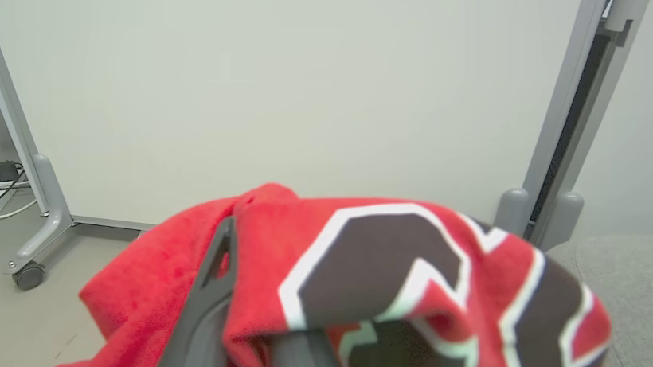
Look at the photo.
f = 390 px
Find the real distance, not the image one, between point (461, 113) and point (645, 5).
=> ~9.7 in
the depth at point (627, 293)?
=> About 13.8 in from the camera.
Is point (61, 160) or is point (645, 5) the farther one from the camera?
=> Point (61, 160) is the farther one.
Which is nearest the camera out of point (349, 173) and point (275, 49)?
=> Point (275, 49) is the nearer one.
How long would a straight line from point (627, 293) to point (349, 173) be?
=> My estimate is 17.4 in.
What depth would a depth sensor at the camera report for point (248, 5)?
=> It's roughly 23.6 in from the lens.
